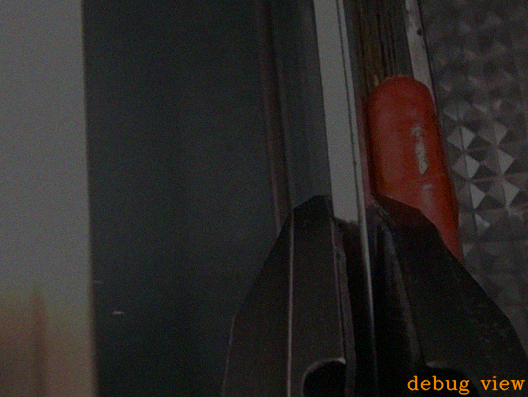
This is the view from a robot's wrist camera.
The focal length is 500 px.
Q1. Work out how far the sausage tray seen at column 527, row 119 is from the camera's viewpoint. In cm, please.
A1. 26.2 cm

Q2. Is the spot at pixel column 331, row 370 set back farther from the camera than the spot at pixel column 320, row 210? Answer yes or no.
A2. No

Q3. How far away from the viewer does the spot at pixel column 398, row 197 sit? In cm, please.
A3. 9.8 cm

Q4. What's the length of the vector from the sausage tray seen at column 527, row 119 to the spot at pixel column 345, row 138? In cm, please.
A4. 22.0 cm

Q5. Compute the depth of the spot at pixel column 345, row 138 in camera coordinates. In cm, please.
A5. 8.6 cm

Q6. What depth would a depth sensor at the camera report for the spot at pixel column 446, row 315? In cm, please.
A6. 6.2 cm

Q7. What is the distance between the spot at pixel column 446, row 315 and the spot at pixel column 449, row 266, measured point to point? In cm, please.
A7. 0.9 cm

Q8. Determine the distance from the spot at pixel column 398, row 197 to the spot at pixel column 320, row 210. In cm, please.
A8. 2.2 cm

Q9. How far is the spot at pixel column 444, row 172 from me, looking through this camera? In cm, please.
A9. 10.0 cm

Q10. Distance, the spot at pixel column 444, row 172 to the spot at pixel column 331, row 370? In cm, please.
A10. 5.7 cm

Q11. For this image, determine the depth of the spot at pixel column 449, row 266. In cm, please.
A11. 6.9 cm

